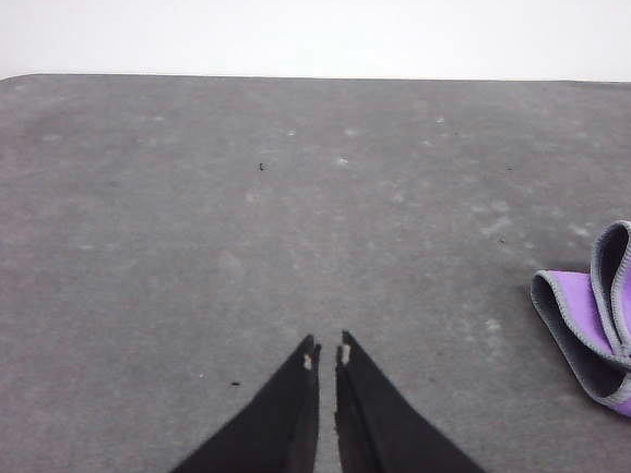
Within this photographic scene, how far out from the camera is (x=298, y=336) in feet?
0.93

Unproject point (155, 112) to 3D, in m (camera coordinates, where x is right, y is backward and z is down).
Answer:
(-0.181, -0.568, -0.141)

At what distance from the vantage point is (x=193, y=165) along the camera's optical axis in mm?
462

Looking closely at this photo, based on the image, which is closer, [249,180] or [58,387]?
[58,387]

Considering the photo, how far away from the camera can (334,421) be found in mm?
238

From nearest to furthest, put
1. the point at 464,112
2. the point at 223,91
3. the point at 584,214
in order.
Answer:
the point at 584,214
the point at 464,112
the point at 223,91

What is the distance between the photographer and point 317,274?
1.090 feet

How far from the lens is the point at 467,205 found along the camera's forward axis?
0.42m

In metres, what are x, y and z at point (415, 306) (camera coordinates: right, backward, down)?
(0.062, -0.308, 0.044)

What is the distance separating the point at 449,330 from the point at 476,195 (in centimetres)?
17.7

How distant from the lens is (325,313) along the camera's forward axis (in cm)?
30.1

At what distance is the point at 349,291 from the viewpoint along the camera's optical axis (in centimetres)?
31.9

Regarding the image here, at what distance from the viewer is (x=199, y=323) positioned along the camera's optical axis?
29.1 centimetres

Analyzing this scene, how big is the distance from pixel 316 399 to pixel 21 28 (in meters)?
0.72

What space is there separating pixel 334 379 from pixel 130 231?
29.3 centimetres

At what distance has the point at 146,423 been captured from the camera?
0.24 metres

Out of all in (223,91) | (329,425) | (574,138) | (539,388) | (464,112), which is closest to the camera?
(329,425)

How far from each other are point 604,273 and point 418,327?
11.9 centimetres

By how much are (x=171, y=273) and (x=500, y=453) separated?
0.719 feet

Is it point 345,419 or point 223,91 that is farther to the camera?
point 223,91

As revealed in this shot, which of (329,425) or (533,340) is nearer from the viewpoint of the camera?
(329,425)

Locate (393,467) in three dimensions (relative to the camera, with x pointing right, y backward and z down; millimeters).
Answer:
(11, -72, 33)

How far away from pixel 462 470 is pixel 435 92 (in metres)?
0.65
